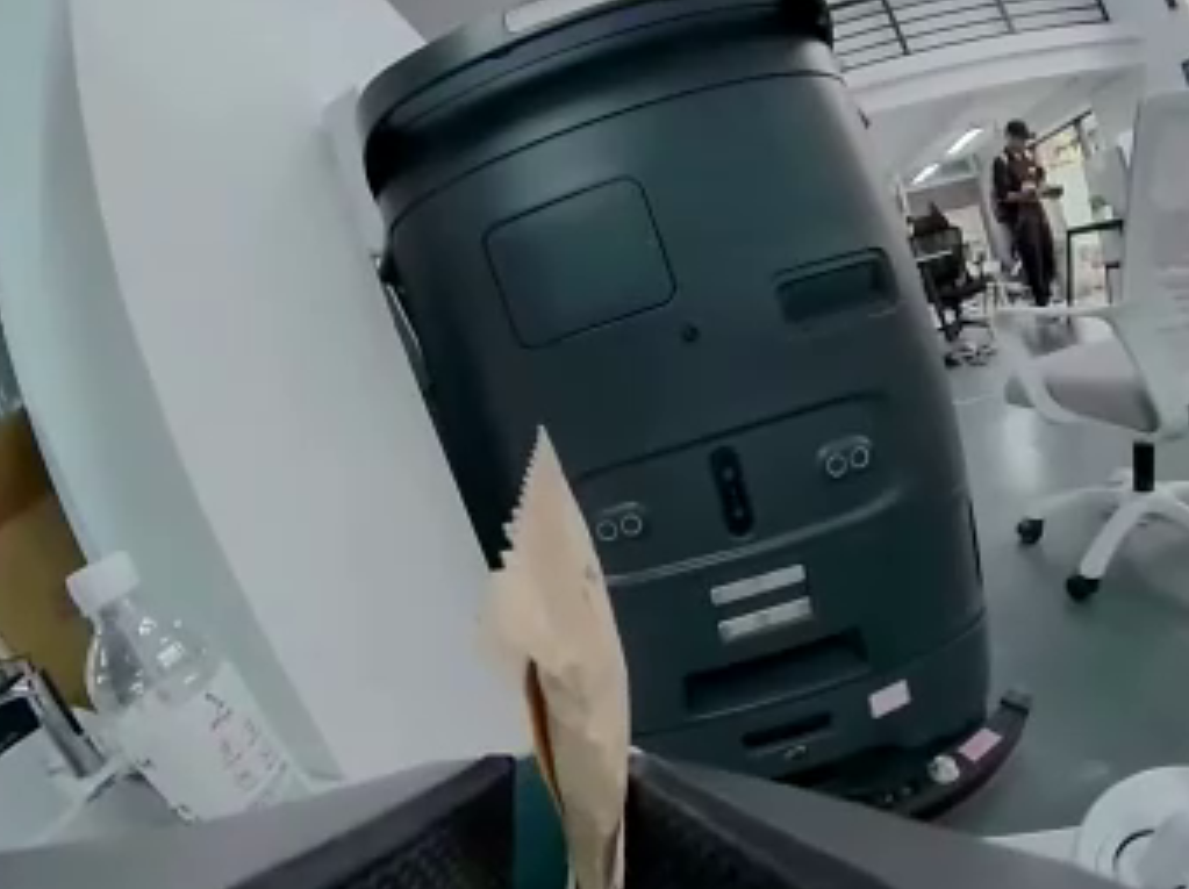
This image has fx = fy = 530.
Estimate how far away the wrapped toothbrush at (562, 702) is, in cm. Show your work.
Physical size: about 1.9 cm
Edge pixels: (526, 712), (624, 687)
Size in the image = sqrt((624 - 526)^2 + (712 - 687)^2) = 101 px
Distance from the camera = focal length * physical size / size in the image = 530 * 1.9 / 101 = 10.0 cm
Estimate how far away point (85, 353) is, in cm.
26.3
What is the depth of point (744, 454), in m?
0.47
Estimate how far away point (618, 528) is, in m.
0.51
